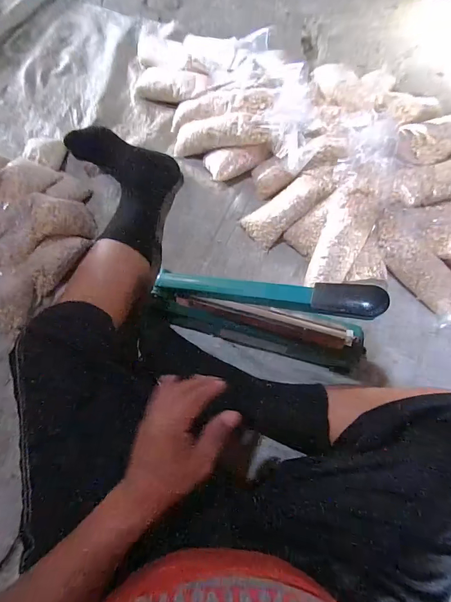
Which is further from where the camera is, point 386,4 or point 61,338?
point 386,4

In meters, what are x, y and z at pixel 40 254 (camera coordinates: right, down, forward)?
(-0.356, -0.090, 0.651)

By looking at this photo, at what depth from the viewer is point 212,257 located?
72.0cm

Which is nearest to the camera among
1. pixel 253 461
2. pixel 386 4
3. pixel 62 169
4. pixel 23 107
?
pixel 253 461

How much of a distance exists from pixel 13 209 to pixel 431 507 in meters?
0.84

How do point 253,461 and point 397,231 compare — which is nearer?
point 253,461

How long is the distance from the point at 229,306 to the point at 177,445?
0.30 m

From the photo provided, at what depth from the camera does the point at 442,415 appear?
497 millimetres

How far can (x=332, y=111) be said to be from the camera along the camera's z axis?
698 mm

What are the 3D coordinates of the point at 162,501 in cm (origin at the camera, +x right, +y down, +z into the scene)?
(-6.7, 21.6, 36.4)

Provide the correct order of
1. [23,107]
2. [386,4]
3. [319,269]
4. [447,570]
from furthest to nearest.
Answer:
1. [386,4]
2. [23,107]
3. [319,269]
4. [447,570]

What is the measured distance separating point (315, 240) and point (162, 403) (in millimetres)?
457

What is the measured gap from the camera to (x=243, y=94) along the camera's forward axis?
0.73 meters

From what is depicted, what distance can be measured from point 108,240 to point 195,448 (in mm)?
418

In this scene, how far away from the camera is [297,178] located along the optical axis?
0.70 meters

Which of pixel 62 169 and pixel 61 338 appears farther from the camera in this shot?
pixel 62 169

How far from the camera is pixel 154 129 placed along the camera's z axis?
32.23 inches

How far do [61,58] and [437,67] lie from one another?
39.01 inches

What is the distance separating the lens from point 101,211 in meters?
0.74

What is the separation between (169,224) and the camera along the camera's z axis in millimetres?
725

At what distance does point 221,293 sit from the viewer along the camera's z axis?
0.62 meters

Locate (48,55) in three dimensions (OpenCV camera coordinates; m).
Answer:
(-0.477, -0.660, 0.910)

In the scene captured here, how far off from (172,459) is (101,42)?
42.32 inches
